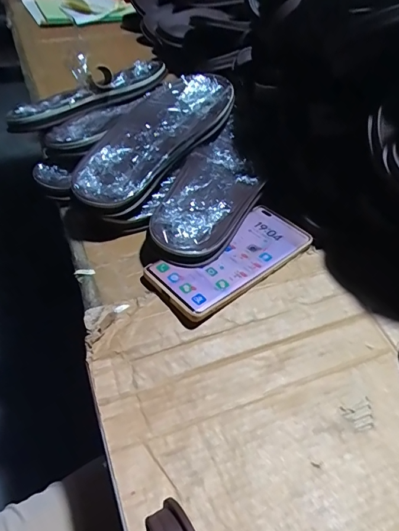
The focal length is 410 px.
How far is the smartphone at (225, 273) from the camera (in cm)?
39.7
